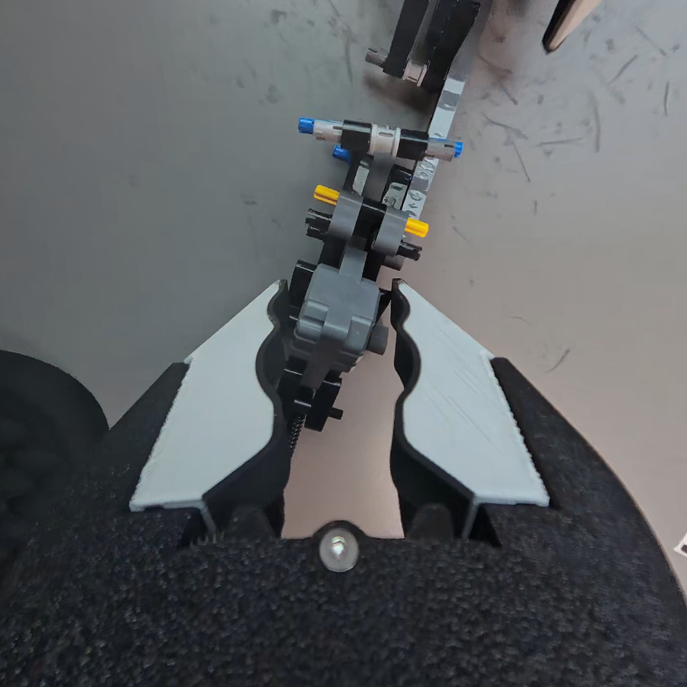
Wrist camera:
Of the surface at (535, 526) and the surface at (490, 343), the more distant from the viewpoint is the surface at (490, 343).
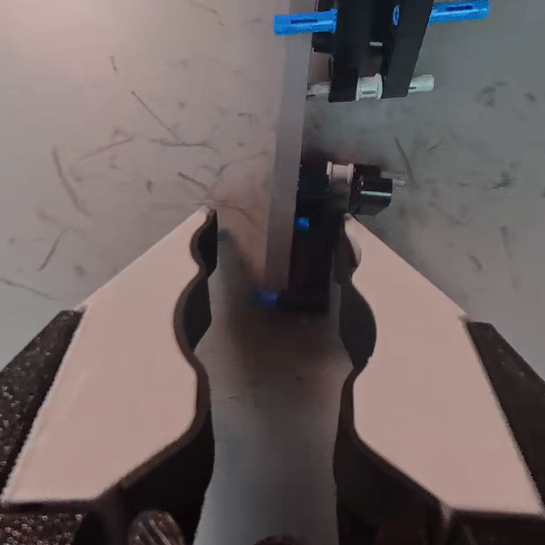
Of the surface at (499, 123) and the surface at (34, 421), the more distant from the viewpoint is the surface at (499, 123).
